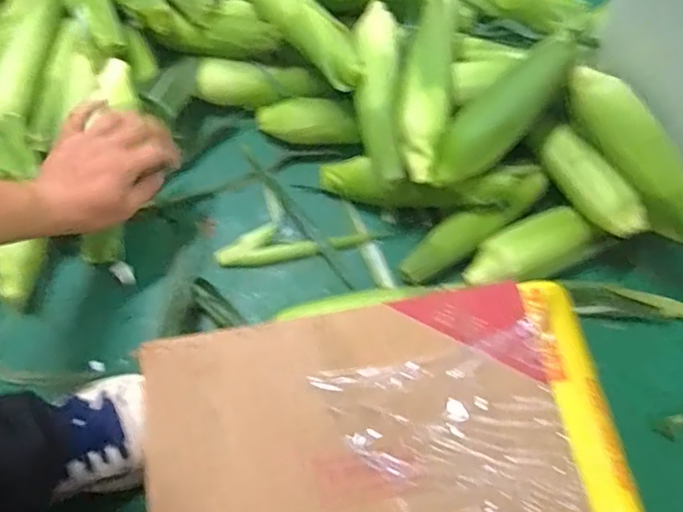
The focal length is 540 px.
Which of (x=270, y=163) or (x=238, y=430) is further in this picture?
(x=270, y=163)

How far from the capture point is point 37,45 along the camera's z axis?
2.286 ft

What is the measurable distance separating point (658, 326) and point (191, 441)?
521 mm

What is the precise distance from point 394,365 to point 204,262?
1.092ft

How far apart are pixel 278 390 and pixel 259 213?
31.7cm

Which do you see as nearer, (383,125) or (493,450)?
(493,450)

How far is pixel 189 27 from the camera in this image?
66.8cm

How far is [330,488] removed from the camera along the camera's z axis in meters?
0.374

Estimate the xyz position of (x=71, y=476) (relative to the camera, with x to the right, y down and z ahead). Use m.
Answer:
(-0.243, 0.198, 0.486)

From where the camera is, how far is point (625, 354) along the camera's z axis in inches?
23.74

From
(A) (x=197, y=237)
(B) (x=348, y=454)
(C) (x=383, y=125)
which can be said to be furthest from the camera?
(A) (x=197, y=237)

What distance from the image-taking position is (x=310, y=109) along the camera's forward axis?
2.191ft

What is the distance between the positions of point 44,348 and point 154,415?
30.1 cm

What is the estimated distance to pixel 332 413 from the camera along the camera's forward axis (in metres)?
0.390

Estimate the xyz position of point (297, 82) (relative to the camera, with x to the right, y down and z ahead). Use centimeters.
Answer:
(-5.6, -21.9, 68.3)

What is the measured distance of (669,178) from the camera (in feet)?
1.755

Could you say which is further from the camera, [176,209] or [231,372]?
[176,209]

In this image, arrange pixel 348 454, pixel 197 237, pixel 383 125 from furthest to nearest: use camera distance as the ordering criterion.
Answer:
pixel 197 237
pixel 383 125
pixel 348 454

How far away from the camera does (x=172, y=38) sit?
67.3cm

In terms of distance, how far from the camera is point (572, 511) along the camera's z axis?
1.227 ft

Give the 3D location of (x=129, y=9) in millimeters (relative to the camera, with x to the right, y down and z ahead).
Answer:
(-251, -293, 641)

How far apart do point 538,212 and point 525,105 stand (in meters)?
0.135

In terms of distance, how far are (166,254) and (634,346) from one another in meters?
0.550
